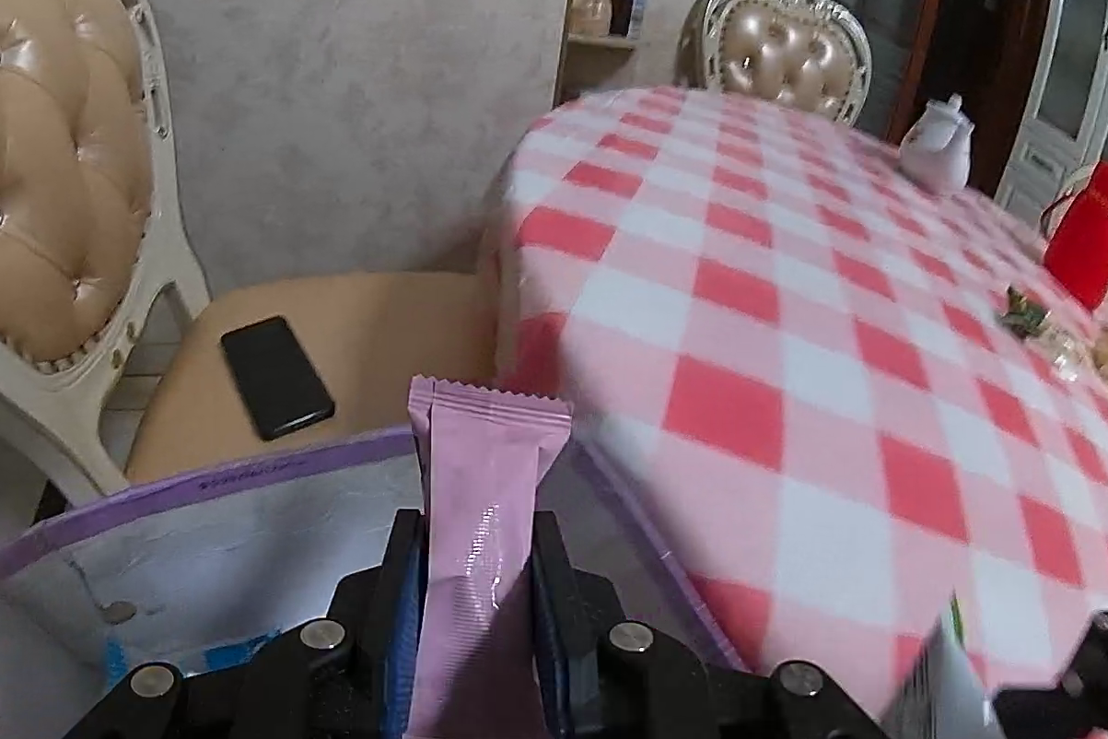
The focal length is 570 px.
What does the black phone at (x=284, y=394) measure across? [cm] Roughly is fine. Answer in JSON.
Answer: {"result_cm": 8}
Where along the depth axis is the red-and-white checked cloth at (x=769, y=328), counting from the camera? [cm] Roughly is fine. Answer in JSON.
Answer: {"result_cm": 27}
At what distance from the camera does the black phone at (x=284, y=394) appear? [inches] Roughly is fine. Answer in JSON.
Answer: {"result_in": 20}
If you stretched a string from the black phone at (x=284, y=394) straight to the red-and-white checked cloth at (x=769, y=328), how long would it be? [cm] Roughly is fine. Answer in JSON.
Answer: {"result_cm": 42}
